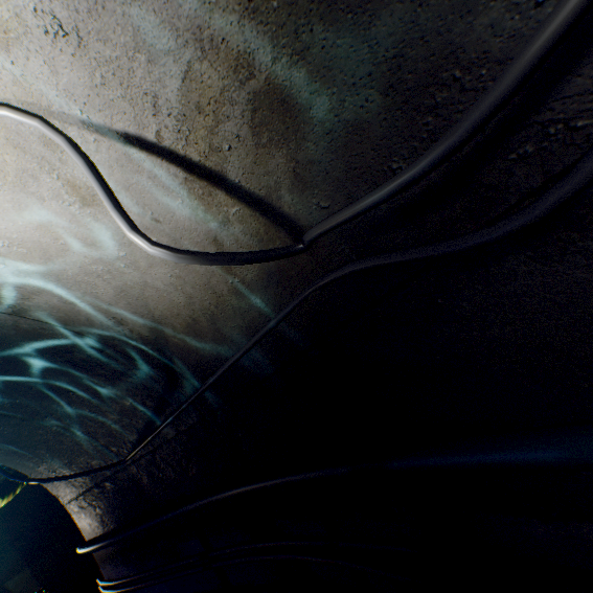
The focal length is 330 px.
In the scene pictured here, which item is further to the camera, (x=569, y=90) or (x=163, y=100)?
(x=163, y=100)

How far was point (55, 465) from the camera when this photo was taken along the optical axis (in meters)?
3.78

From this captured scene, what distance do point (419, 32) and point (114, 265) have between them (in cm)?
175

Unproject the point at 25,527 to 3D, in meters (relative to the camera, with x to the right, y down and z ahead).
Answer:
(-8.63, 7.37, 10.28)

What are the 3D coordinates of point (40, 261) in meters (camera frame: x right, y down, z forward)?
(-1.46, -0.19, 1.91)

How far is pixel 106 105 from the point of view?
1.14 meters

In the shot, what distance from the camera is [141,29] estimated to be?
0.94 m

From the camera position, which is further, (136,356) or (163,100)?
(136,356)

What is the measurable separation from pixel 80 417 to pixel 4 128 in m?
2.97

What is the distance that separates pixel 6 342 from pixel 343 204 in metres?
2.92

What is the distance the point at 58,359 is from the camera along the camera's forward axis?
9.08 ft

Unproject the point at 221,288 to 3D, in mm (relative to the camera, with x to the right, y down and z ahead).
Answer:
(-395, -40, 1751)

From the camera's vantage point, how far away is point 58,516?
454 inches

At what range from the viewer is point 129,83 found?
1.07 m

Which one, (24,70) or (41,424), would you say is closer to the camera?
(24,70)

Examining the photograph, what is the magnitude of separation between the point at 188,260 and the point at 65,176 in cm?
81

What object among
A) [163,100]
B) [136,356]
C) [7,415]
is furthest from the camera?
[7,415]

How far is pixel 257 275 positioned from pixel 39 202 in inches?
42.2

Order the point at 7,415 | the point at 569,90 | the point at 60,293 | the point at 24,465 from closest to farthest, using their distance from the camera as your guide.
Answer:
the point at 569,90
the point at 60,293
the point at 7,415
the point at 24,465

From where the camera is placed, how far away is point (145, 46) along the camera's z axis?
3.18 ft

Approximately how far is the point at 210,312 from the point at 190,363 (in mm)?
657

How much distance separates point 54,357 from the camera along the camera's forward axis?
2.75 m

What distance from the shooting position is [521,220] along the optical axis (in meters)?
0.70
